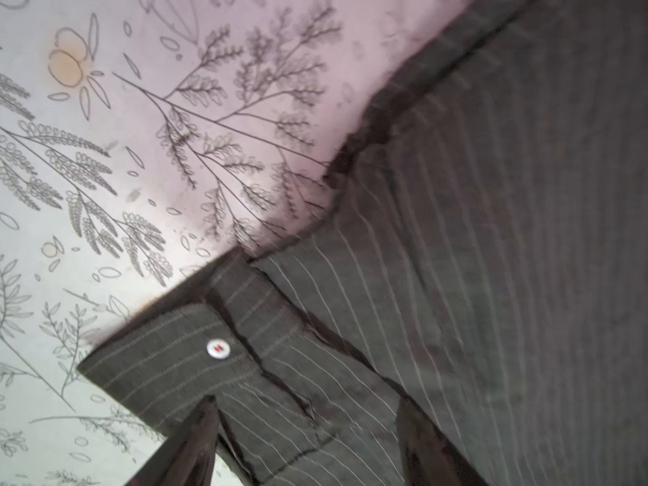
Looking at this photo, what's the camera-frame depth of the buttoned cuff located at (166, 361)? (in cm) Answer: 12.9
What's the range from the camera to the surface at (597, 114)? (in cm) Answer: 14.3
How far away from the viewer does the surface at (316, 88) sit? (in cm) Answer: 11.5
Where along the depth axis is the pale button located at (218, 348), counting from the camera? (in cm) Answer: 13.1
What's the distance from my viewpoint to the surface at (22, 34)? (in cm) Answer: 8.9
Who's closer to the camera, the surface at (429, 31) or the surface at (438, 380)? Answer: surface at (429, 31)
